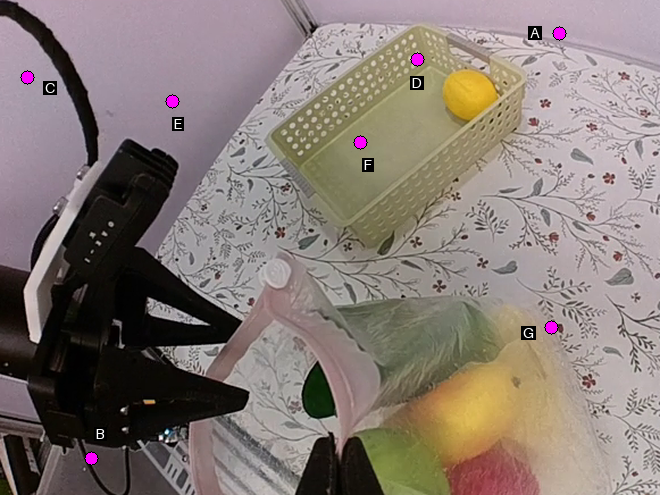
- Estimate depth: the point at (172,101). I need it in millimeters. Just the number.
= 626
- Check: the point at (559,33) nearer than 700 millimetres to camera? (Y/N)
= Y.
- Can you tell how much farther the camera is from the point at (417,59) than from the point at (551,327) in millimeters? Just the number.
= 197
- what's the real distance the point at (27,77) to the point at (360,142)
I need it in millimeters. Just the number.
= 517
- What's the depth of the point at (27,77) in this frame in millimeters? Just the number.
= 412
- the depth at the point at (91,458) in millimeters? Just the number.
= 520
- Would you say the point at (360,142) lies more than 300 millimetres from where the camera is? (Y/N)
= Y.
